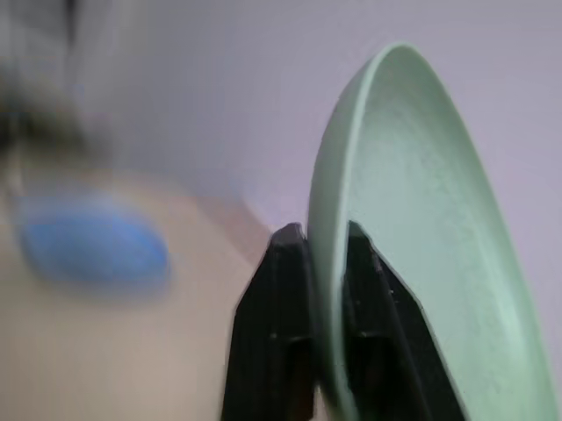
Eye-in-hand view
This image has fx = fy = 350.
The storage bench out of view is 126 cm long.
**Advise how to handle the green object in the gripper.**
grip its rim firmly but gently

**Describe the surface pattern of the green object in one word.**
plain

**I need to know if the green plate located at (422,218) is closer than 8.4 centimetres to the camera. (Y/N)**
N.

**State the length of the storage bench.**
126 cm

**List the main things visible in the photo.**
green plate, black gripper, blurry blue object, wall

